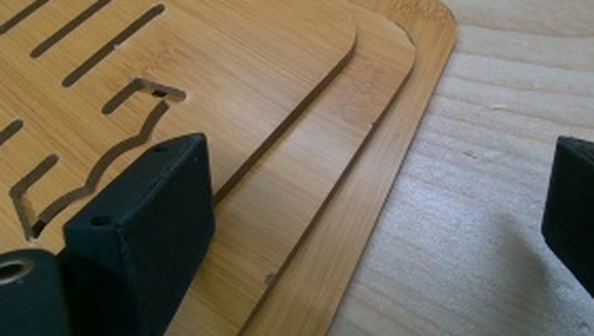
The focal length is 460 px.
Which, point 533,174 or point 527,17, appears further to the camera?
point 527,17

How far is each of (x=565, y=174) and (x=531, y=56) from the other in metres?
0.060

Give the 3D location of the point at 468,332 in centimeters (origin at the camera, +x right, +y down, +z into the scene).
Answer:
(3.7, 3.6, 9.8)

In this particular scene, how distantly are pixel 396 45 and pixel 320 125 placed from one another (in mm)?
34

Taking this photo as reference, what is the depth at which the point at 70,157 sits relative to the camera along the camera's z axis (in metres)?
0.119

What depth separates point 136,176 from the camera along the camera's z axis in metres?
0.077

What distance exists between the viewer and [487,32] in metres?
0.132

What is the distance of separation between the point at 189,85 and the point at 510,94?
8.8 centimetres

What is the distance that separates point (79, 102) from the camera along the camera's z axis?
0.416 feet

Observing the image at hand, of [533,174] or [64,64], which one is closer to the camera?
[533,174]

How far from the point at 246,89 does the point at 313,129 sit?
2.2 centimetres

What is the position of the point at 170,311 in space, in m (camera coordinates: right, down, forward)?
(-0.020, 0.023, 0.075)

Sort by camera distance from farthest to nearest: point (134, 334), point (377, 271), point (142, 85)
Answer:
point (142, 85) → point (377, 271) → point (134, 334)

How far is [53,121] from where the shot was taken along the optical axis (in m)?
0.124

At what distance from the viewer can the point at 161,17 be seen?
13.8 centimetres

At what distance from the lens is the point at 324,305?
0.335 ft

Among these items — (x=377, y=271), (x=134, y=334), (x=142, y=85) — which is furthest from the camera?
(x=142, y=85)

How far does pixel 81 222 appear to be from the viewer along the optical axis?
0.212ft

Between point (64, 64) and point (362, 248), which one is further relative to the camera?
point (64, 64)

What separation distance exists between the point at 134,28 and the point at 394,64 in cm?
7.6

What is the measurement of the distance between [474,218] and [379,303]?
0.031m

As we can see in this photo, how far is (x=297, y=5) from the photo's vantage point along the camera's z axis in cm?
13.6

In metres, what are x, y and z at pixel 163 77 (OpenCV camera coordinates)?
(-0.036, -0.025, 0.128)
